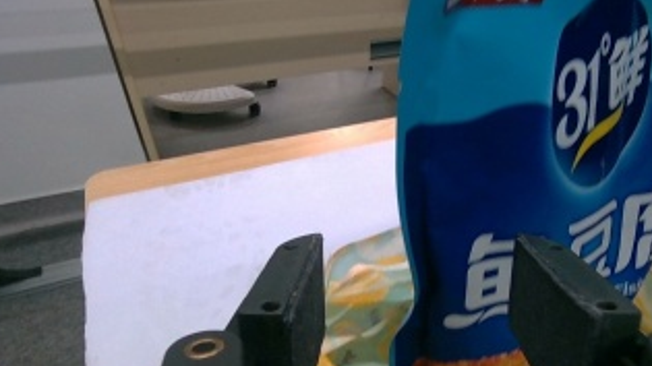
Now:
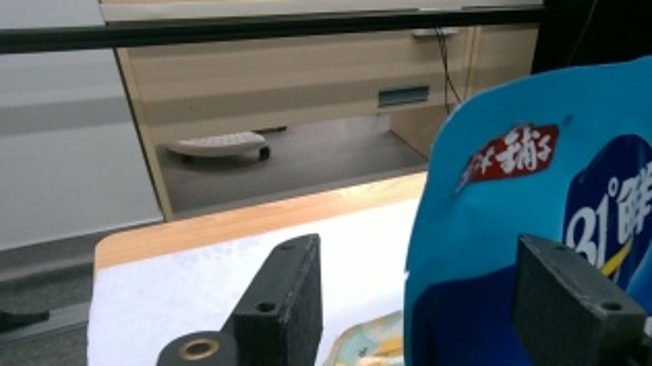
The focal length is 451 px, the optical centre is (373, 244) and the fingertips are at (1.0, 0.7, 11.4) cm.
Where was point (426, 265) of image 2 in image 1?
[418, 98]
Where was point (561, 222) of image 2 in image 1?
[553, 70]
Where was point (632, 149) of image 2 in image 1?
[625, 5]
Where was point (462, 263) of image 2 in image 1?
[454, 102]
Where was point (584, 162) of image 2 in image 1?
[578, 7]
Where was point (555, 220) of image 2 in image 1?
[547, 65]
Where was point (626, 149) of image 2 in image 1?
[619, 3]
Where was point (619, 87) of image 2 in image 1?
out of view
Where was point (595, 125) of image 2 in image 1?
out of view
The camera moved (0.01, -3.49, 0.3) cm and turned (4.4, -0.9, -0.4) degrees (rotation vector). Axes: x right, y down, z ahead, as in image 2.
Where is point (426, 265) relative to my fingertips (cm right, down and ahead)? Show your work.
Same point in image 1: (418, 98)
Lens distortion: small
With the camera's turn undone = (418, 98) rotated by (-4.4, 0.9, 0.4) degrees = (425, 136)
Parallax in y = 136 - 265 = -129 px
Pixels from centre = 136 - 244 = -108 px
Depth = (focal length × move down - pixels from centre × move ahead) / parallax = (451 × (-3.49) - (-108) × 0.3) / (-129) = (-1573.99 - (-32.4)) / (-129) = -1541.59 / (-129) = 12.0 cm
Right of the camera = (x - centre x) × depth / focal length = (426 - 373) × 12.0 / 451 = 1.4 cm
Down from the camera = (y - centre y) × depth / focal length = (265 - 244) × 12.0 / 451 = 0.6 cm
From the fingertips = (right, down, depth) - fingertips = (1.4, 0.6, 12.0) - (1.0, 0.7, 11.4) = (0.4, -0.1, 0.6) cm
Between the fingers? maybe
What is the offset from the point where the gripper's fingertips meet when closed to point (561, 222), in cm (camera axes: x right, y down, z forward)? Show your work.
Same point in image 1: (553, 70)
Lens distortion: small
With the camera's turn undone = (553, 70) rotated by (-4.4, 0.9, 0.4) degrees = (558, 109)
Parallax in y = 109 - 222 = -113 px
Pixels from centre = 109 - 244 = -135 px
Depth = (focal length × move down - pixels from centre × move ahead) / parallax = (451 × (-3.49) - (-135) × 0.3) / (-113) = (-1573.99 - (-40.5)) / (-113) = -1533.49 / (-113) = 13.6 cm
Right of the camera = (x - centre x) × depth / focal length = (561 - 373) × 13.6 / 451 = 5.7 cm
Down from the camera = (y - centre y) × depth / focal length = (222 - 244) × 13.6 / 451 = -0.7 cm
From the fingertips = (right, down, depth) - fingertips = (5.7, -0.7, 13.6) - (1.0, 0.7, 11.4) = (4.7, -1.4, 2.2) cm
Between the fingers? no
